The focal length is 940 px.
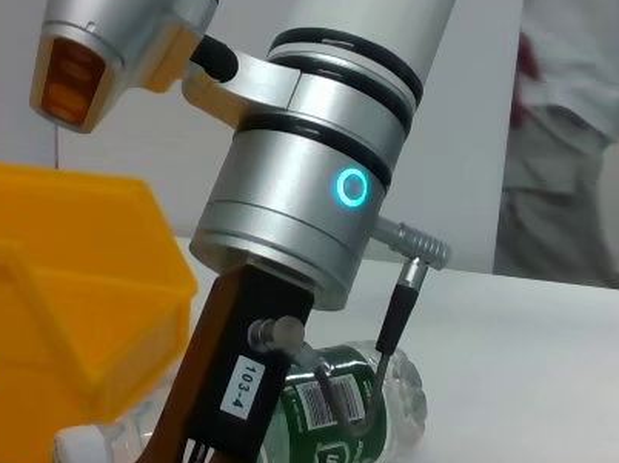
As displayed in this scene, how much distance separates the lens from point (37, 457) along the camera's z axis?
0.439 m

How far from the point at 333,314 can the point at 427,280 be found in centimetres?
12.0

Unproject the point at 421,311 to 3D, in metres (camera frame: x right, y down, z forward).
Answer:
(0.080, 0.058, 0.688)

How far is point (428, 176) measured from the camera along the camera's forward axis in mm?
806

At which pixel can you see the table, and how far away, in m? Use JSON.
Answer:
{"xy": [575, 405], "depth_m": 0.559}

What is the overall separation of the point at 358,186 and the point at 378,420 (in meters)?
0.167

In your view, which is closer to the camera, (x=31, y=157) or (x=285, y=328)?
(x=285, y=328)

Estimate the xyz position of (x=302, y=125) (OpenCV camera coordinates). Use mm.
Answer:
(-2, -35, 311)

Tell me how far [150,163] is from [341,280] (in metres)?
0.559

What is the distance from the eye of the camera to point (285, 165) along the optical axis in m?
0.307

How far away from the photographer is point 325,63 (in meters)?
0.315

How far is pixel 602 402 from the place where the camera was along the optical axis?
566 millimetres

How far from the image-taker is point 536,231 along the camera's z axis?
1930 millimetres

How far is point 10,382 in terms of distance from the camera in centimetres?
42.5

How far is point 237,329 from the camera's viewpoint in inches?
11.69

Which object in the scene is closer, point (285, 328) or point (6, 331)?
point (285, 328)

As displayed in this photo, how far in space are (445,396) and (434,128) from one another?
0.300 meters

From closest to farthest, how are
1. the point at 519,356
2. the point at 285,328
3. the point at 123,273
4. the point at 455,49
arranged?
the point at 285,328, the point at 123,273, the point at 519,356, the point at 455,49
